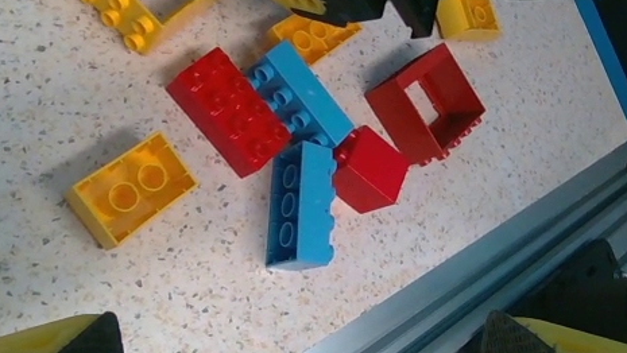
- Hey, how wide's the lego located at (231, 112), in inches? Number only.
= 1.4
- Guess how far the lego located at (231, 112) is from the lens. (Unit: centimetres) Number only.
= 27.2
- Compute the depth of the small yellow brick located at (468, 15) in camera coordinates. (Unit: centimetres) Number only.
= 40.9
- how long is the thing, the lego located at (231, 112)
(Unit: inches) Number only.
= 2.5
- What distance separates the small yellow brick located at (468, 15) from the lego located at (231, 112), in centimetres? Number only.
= 23.3
